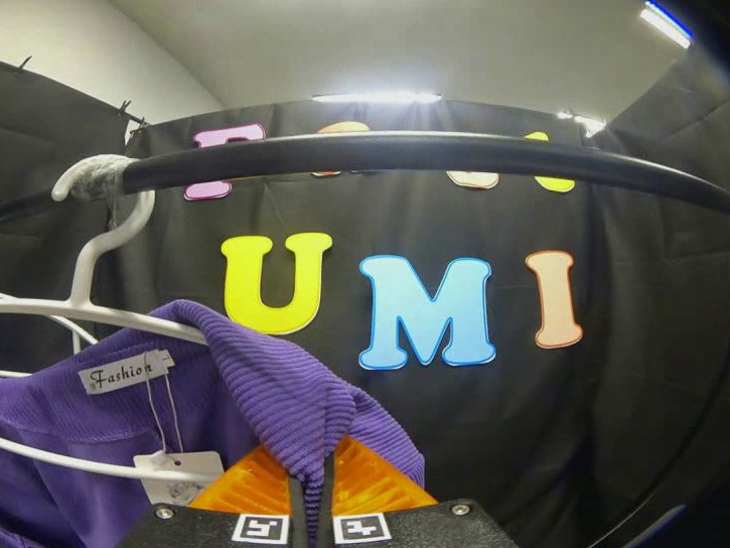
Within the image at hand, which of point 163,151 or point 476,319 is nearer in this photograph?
point 476,319

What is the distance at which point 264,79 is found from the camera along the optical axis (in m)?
2.175

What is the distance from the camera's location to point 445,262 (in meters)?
0.863

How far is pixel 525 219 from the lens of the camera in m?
0.901

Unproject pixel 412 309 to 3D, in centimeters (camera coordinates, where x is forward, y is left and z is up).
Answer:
(80.1, -12.1, -10.1)

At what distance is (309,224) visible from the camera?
0.919 meters

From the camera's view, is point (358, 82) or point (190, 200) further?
point (358, 82)

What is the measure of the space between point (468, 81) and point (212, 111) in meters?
2.245

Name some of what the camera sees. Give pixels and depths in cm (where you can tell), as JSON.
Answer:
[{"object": "sewn label", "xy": [123, 373], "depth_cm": 12.5}, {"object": "paper tag", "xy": [204, 462], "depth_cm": 12.4}, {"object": "purple garment", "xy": [279, 395], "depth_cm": 11.3}, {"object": "black rail", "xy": [411, 154]}, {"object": "white hanger", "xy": [39, 306]}]

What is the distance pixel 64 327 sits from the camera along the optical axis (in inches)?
26.05

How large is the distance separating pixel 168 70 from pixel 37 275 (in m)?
1.911

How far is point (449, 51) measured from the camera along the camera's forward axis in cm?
184.7

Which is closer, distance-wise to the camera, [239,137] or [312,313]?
[312,313]

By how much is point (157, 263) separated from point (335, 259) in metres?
0.573

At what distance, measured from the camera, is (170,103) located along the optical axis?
1.611 meters

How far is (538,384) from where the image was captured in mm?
766

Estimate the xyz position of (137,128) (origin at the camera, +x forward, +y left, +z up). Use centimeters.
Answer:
(105.5, 99.2, 77.6)

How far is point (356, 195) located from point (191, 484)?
0.915 metres
